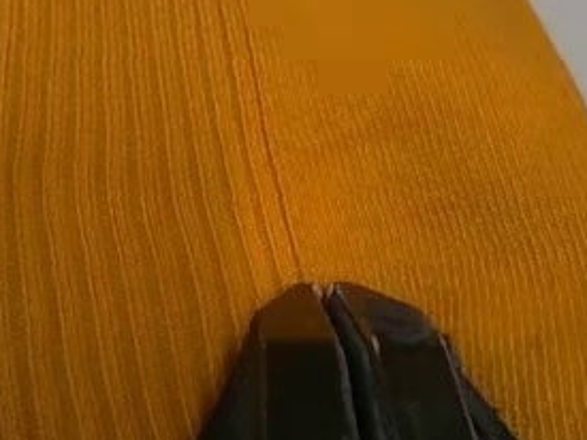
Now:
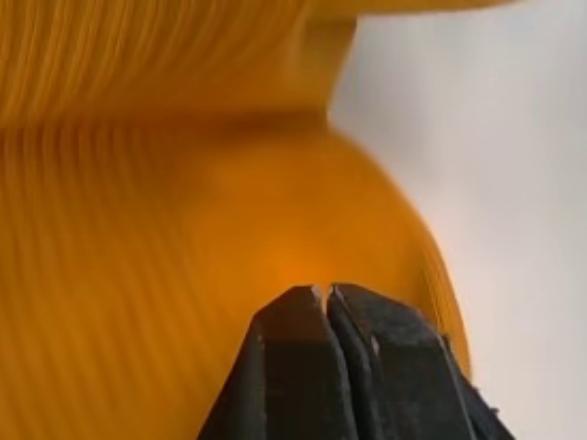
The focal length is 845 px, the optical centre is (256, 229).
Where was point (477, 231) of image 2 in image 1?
out of view
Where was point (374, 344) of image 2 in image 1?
on the gripper
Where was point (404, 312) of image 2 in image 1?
on the gripper
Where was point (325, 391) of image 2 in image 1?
on the gripper
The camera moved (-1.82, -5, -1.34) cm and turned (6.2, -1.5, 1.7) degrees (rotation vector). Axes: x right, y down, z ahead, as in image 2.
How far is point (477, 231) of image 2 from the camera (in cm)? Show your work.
Match in image 1: out of view, so can't triangulate
Depth ~ 17.0 cm
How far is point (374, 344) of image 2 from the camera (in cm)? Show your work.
Match in image 1: it moves with the camera, so can't triangulate
Depth ~ 7.3 cm
